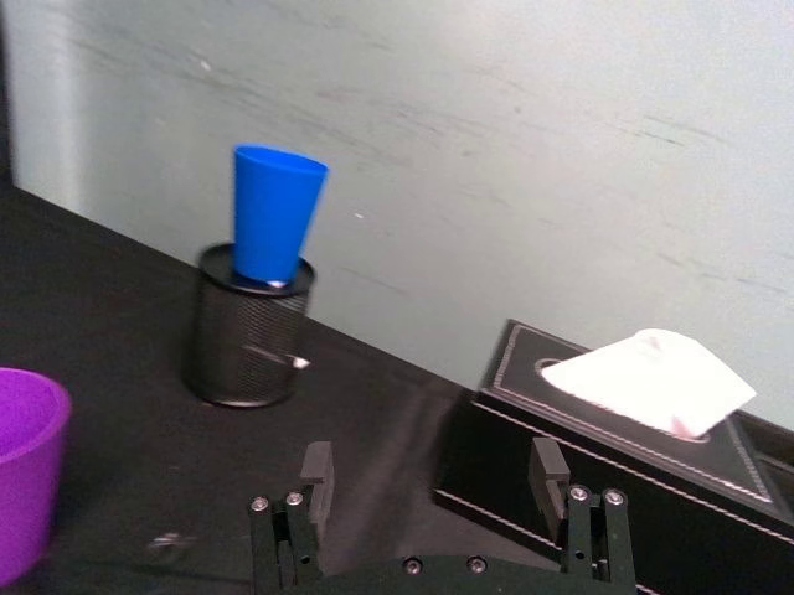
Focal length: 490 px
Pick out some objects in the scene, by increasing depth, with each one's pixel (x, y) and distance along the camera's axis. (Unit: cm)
- purple cup: [35, 412]; 22.3 cm
- black leather tissue box: [705, 518]; 26.5 cm
- blue plastic cup: [277, 192]; 30.4 cm
- white tissue: [664, 381]; 30.8 cm
- black mesh pen holder: [243, 347]; 33.6 cm

